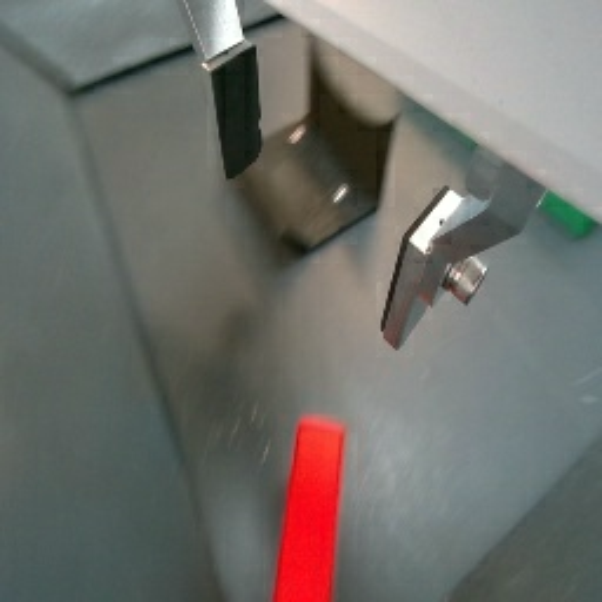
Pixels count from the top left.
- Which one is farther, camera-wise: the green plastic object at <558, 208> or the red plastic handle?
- the green plastic object
